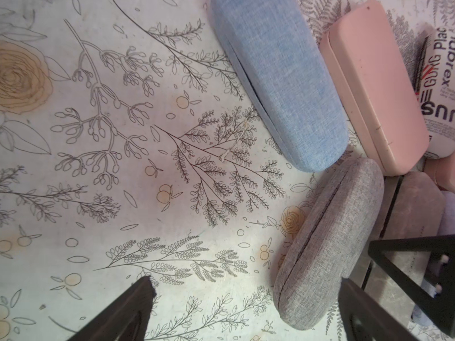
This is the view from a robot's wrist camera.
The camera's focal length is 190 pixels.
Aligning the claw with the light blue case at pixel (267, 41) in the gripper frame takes 1.2 cm right and 10.7 cm up.
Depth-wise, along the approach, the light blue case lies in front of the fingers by 10.4 cm.
